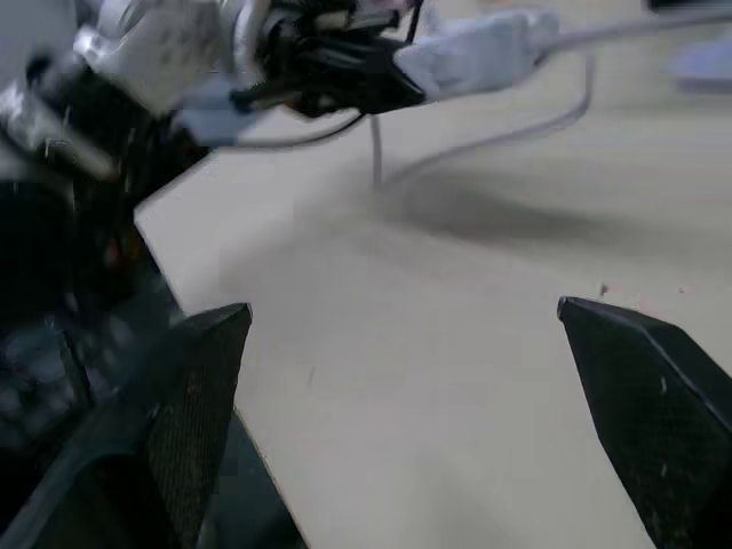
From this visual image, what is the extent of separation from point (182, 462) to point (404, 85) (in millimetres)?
173

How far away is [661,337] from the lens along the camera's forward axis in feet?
0.232

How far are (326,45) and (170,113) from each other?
0.389 ft

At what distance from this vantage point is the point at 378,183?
35.5 cm

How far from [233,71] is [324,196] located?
0.139 meters

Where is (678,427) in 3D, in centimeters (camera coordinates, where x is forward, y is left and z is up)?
(6.4, -4.5, -2.2)

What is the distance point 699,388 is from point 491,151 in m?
0.284

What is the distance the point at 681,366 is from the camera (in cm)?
6.5

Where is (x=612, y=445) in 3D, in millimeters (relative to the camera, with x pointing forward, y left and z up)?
(81, -46, -31)

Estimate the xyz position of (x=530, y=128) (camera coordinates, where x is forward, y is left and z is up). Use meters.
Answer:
(0.320, -0.121, 0.104)

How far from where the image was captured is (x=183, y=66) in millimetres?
249

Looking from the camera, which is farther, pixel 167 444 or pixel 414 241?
pixel 414 241

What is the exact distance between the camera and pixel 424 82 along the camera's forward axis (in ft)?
0.618

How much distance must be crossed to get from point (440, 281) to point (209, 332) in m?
0.187

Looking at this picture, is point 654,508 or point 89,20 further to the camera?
point 89,20

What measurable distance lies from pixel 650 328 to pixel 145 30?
259 millimetres

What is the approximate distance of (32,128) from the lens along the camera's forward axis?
0.781 ft

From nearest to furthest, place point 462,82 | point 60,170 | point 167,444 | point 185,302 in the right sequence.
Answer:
point 167,444, point 462,82, point 60,170, point 185,302

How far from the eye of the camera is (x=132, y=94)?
0.246 m

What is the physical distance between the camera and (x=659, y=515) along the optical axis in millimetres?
68

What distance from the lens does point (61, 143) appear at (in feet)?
0.798

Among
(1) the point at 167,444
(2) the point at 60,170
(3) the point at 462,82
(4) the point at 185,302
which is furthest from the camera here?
(4) the point at 185,302
